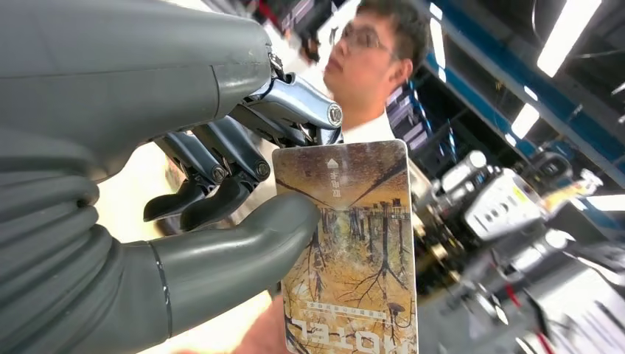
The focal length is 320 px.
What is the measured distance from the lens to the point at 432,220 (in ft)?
6.535
